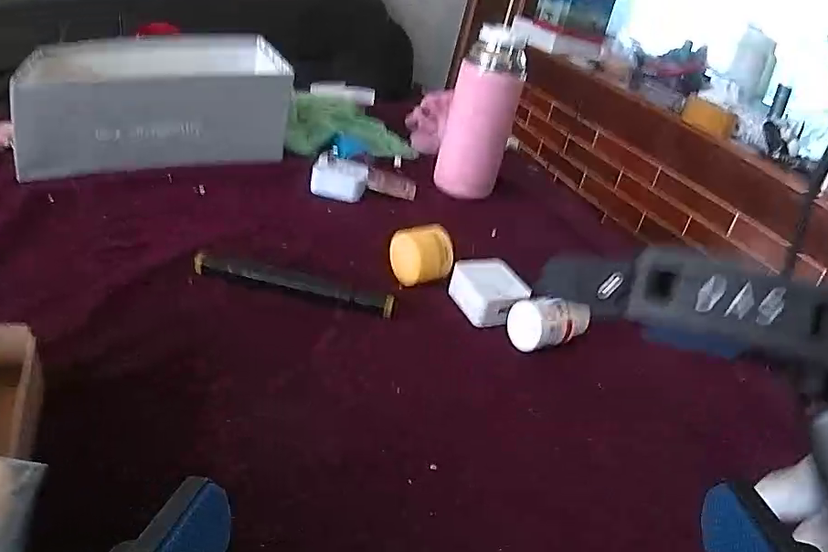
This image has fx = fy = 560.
Q: How far off is the small white adapter at column 337, row 177 from the pink thermos at column 482, row 127? Answer in millimeters. A rough figure will do.
A: It's about 151 millimetres.
Q: Give me the width of the yellow round jar at column 422, row 255, please. Answer in millimeters. A rough figure will do.
A: It's about 48 millimetres across.
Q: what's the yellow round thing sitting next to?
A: a white square block
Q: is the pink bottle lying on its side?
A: no, it's standing upright
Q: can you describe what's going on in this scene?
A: a dark maroon cloth surface has a few things scattered on it, including a black stick with gold-coloured ends, a yellow round object, some small white items and a pink bottle. a grey box and a crumpled green cloth sit toward the back. off to the right there's a brick-patterned ledge crowded with clutter, and parts of the gripper show at the edges.
